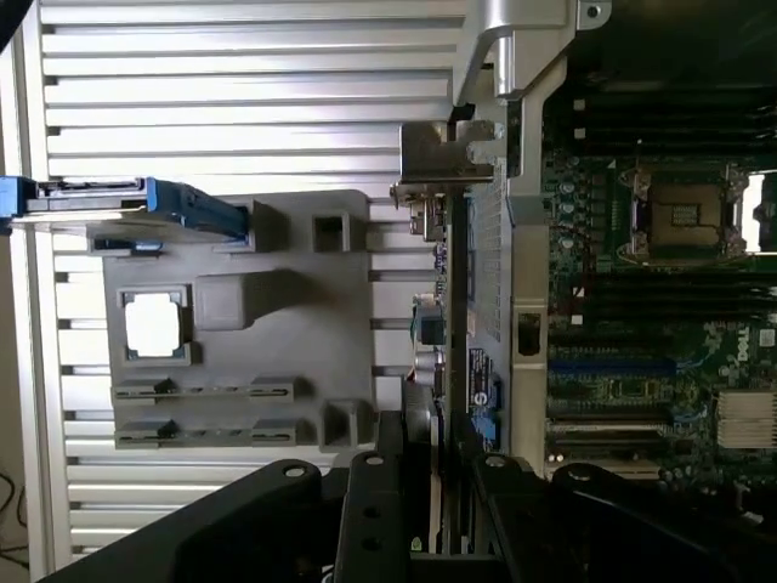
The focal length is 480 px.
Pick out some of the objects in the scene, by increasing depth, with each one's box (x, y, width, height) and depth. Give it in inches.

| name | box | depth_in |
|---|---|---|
| silver heat sink | [718, 391, 59, 58] | 14.3 |
| green motherboard | [544, 147, 233, 347] | 14.4 |
| gray plastic tray | [103, 191, 272, 258] | 15.4 |

